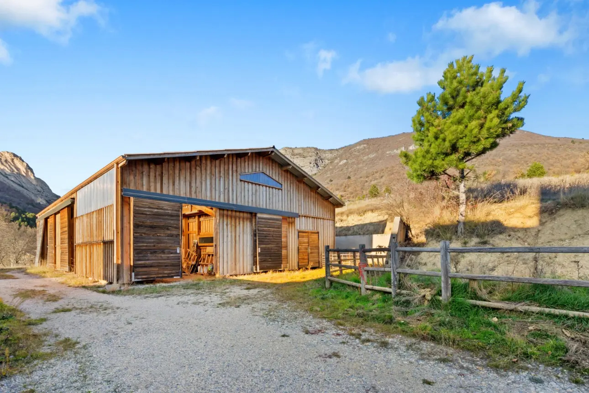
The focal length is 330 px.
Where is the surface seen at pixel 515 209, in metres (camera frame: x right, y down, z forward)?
(11.07, 0.63, 16.69)

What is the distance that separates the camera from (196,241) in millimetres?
18609

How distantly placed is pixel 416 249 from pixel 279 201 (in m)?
11.4

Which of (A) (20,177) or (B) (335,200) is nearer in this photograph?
(B) (335,200)

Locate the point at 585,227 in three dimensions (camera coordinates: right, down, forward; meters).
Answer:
(11.86, 1.26, 13.61)

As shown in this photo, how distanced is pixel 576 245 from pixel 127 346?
15.4 meters

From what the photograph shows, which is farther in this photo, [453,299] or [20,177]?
[20,177]

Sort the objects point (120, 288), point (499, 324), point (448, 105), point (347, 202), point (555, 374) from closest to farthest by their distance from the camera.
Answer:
1. point (555, 374)
2. point (499, 324)
3. point (120, 288)
4. point (448, 105)
5. point (347, 202)

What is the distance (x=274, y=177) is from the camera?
1750 cm

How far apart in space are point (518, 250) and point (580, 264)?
31.8ft

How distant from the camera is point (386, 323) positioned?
19.5 feet

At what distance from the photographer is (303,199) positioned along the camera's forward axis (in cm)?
1900

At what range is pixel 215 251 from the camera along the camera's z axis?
1444cm

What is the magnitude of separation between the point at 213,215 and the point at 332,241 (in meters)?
8.60

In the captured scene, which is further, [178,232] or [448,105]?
[448,105]

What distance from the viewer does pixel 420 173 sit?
17.1 meters

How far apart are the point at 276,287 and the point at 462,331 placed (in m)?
6.92

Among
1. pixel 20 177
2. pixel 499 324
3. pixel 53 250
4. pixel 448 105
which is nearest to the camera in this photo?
pixel 499 324

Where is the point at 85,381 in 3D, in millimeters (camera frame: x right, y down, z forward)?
(-2353, 2086, 3756)

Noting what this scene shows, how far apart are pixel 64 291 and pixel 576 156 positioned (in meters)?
50.5

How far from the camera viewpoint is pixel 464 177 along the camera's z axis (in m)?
16.6

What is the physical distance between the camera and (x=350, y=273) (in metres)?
11.8

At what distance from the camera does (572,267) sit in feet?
39.2
